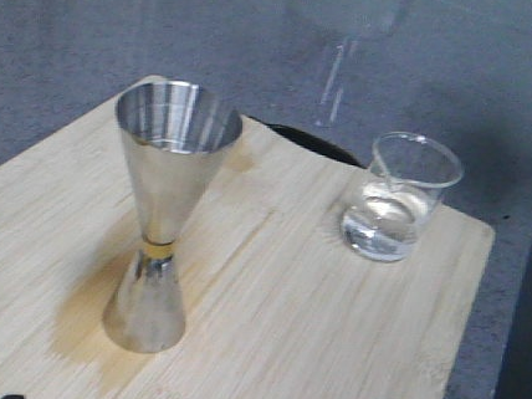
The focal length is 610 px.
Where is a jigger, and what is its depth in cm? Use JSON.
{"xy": [159, 218], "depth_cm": 24.1}
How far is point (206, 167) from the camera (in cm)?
22.0
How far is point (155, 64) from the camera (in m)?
0.528
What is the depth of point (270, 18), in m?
0.644
